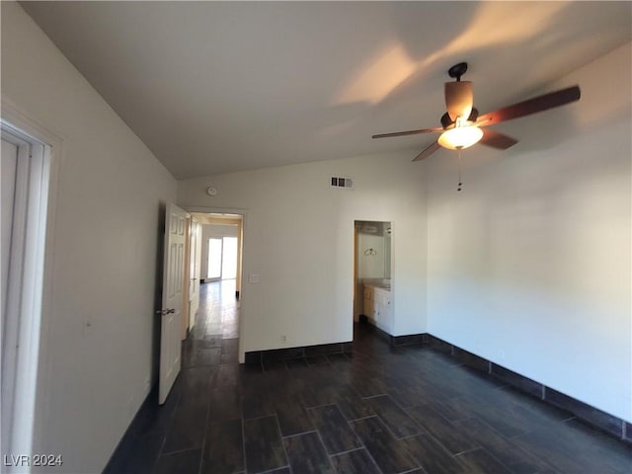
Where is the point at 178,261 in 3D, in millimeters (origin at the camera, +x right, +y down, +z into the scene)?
(-1610, 283, 2918)

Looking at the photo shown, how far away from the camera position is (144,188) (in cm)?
225

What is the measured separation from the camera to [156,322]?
2721mm

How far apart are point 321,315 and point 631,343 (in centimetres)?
306

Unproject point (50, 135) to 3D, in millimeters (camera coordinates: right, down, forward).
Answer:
(-1168, -446, 1100)

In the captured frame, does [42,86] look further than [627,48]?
No

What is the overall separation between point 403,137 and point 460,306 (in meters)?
2.57

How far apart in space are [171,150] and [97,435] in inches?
87.3

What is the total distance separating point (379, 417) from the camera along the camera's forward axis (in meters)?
2.35

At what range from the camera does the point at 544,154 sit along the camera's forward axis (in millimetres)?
2697

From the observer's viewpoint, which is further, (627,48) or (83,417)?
(627,48)

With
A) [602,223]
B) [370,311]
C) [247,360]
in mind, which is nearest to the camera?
[602,223]

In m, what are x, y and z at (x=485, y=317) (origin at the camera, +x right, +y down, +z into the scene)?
(2.23, 1.06, 3.29)

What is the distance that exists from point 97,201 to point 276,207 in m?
2.23

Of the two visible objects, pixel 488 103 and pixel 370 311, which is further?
pixel 370 311

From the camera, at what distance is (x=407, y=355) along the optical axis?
3.73 m

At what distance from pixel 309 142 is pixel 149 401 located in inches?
124

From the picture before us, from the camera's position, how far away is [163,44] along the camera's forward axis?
1.15m

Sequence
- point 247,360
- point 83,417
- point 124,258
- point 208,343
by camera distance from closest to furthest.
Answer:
1. point 83,417
2. point 124,258
3. point 247,360
4. point 208,343

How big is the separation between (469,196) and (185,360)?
462 centimetres

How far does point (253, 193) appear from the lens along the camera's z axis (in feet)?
11.5

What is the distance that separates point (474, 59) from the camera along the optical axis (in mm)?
1906

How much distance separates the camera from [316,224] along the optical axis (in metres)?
3.75
